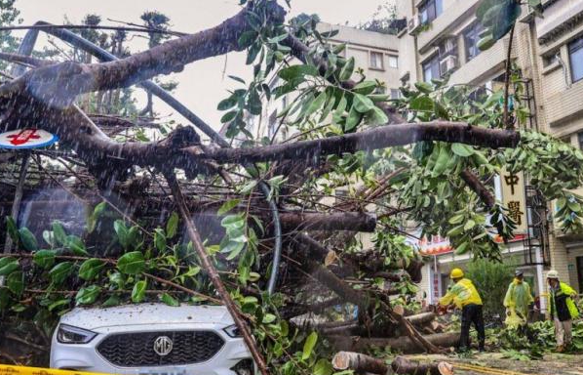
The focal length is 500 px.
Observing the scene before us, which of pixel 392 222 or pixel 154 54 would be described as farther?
pixel 392 222

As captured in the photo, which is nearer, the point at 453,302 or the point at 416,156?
the point at 416,156

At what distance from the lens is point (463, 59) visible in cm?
2126

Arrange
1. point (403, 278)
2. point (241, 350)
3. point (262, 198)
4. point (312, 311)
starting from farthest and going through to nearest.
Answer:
1. point (403, 278)
2. point (312, 311)
3. point (262, 198)
4. point (241, 350)

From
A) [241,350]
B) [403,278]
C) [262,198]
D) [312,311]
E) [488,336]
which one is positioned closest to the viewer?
[241,350]

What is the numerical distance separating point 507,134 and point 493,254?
1428 mm

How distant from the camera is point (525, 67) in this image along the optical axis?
17931 millimetres

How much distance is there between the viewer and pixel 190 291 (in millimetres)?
4382

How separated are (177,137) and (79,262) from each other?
1.52 meters

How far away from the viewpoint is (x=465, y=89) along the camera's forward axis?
5697mm

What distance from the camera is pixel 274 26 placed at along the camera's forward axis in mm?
4185

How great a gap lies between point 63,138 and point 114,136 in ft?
7.29

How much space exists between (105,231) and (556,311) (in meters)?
8.27

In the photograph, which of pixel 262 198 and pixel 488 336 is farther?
pixel 488 336

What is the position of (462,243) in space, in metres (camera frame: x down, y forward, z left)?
(0.48, 4.27, -1.48)

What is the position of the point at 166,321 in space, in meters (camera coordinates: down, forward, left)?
(1.05, 3.96, 0.98)

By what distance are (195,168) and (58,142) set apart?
1897 millimetres

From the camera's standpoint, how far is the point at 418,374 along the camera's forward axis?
4.82 meters

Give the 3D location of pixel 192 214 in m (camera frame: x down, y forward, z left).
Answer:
(0.30, 5.68, 1.11)

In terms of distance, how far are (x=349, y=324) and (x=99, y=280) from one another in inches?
181

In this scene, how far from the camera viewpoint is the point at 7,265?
4.23 meters

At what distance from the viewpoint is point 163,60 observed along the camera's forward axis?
4.72 metres

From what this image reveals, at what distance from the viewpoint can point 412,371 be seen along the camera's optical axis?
189 inches
